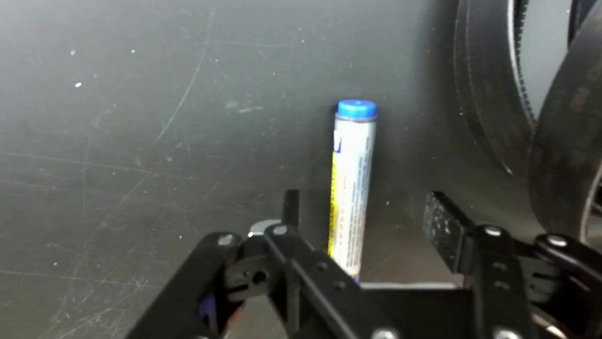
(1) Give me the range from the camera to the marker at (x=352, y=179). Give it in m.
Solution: 0.168 m
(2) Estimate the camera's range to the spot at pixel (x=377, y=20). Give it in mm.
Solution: 153 mm
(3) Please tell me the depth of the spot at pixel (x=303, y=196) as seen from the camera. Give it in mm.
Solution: 181 mm
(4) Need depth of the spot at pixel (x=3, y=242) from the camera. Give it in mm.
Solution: 171 mm
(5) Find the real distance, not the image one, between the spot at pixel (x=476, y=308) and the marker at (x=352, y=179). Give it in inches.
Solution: 3.7 in
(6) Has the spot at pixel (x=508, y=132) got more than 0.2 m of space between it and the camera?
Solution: No
